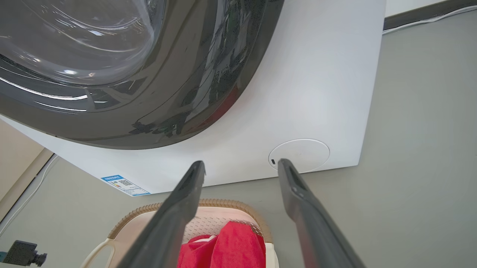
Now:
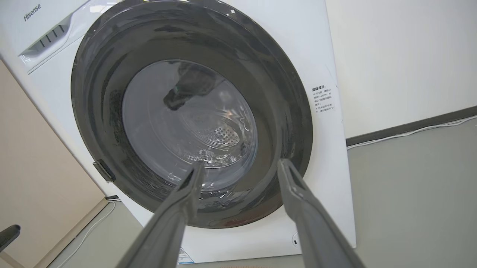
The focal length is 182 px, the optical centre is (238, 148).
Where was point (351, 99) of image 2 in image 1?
out of view
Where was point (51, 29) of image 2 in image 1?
out of view
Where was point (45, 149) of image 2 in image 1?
out of view
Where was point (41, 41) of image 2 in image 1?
out of view
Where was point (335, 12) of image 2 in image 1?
out of view
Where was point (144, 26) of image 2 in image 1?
out of view
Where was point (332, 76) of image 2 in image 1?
out of view
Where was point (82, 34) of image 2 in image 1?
out of view
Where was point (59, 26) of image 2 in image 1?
out of view
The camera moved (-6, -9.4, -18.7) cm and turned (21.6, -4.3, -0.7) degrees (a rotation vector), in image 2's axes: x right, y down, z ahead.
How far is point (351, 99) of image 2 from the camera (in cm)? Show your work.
In image 1: out of view, so can't triangulate
Depth ≈ 85.6 cm
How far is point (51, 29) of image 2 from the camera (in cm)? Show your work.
In image 1: out of view, so can't triangulate
Depth ≈ 33.9 cm
